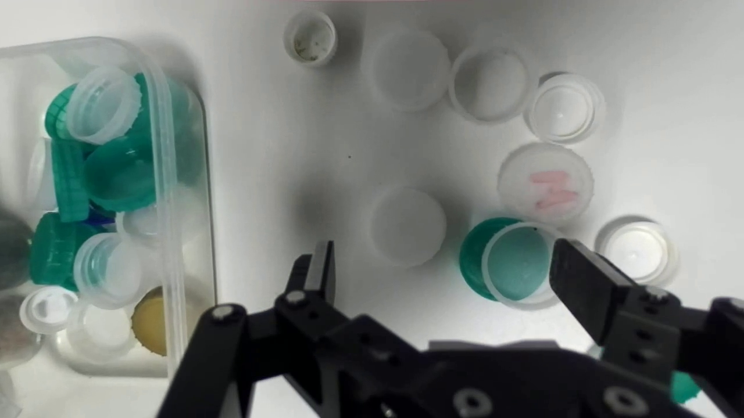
I want a half-size crop that excludes the part of the lunch box at pixel (165, 191). Which half do I discard, left or right?
=> Left.
A card covers exactly one half of the image, left or right. Which half must it be if the part of the lunch box at pixel (165, 191) is showing?
=> Right.
